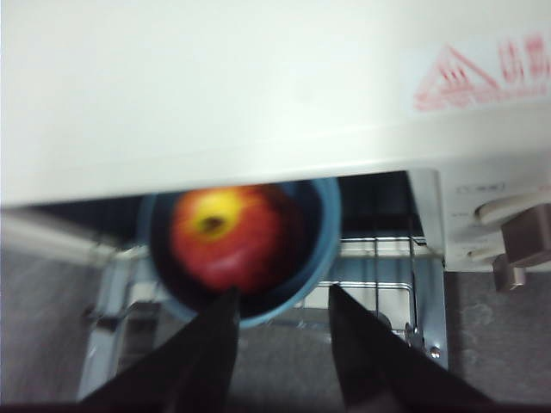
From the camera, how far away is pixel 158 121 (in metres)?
0.14

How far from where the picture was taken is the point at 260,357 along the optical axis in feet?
1.03

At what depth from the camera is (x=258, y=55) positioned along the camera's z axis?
132 mm

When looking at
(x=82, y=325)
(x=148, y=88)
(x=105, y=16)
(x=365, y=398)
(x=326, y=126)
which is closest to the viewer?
(x=365, y=398)

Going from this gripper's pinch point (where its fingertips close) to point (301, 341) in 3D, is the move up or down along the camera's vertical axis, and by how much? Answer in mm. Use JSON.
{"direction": "down", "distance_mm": 77}

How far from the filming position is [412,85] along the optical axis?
0.11 metres

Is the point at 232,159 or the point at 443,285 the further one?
the point at 443,285

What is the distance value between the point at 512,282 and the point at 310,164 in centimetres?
13.4

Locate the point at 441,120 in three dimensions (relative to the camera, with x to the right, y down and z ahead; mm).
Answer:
(42, -22, 102)

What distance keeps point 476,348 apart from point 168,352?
244mm

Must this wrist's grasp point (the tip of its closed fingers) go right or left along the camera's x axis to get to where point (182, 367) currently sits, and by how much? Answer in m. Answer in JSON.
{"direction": "left", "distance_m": 0.021}

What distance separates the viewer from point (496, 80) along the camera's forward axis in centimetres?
10.0

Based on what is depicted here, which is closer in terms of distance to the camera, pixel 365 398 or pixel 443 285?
pixel 365 398

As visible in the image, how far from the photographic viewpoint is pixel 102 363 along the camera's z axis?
367 mm

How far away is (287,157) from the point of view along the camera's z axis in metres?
0.12

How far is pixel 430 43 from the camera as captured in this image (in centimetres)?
10.9

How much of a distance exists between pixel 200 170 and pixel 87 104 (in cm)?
6.8

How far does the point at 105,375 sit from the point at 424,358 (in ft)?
1.20

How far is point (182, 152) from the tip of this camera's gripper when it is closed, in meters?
0.06

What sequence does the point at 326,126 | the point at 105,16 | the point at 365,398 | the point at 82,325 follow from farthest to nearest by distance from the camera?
the point at 82,325
the point at 105,16
the point at 326,126
the point at 365,398

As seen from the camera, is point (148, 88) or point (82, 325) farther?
point (82, 325)

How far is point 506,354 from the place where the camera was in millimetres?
254

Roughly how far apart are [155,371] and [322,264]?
5.26 inches

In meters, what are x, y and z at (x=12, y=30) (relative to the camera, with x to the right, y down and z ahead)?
(-0.142, -0.092, 0.203)

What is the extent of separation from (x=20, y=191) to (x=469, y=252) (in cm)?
21.5

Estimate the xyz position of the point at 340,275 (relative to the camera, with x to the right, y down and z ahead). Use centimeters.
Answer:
(4.5, 5.5, 30.3)

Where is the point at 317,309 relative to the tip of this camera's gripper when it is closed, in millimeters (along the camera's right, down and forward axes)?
(27, 53, 185)
